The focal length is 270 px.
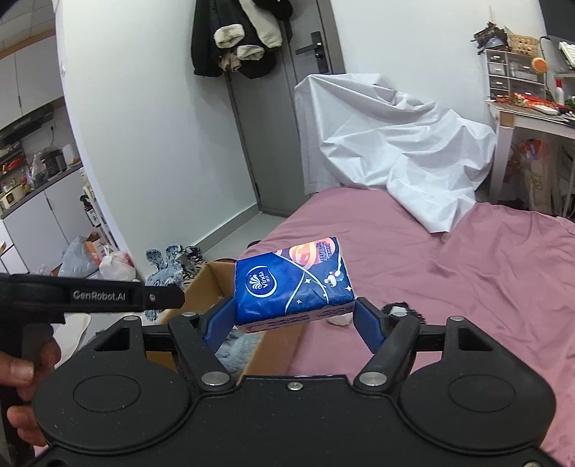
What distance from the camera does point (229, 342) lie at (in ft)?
1.002

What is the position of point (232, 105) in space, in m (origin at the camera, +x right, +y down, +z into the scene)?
(-0.394, -0.827, 1.514)

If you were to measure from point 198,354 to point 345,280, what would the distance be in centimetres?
9.0

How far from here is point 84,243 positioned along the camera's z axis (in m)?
1.625

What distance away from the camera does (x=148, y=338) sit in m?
0.081

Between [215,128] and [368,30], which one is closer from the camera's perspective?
[368,30]

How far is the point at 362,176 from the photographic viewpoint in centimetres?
72.7

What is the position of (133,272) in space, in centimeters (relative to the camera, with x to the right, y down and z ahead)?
(-86.9, 19.6, 125.3)

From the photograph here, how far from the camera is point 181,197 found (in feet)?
4.585

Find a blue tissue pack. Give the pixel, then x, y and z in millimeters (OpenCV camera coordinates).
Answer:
(293,284), at (-1, 25, 141)

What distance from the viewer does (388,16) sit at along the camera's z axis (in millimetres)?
761

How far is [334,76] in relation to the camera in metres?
0.782

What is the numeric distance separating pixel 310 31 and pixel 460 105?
29.60 inches

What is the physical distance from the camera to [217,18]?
0.920 m

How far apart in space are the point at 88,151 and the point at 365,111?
3.930ft

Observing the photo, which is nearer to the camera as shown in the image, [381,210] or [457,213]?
[457,213]

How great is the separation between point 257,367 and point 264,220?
5.109 ft

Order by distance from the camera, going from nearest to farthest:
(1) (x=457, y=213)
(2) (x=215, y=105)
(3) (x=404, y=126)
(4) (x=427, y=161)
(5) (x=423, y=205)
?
(1) (x=457, y=213), (5) (x=423, y=205), (4) (x=427, y=161), (3) (x=404, y=126), (2) (x=215, y=105)
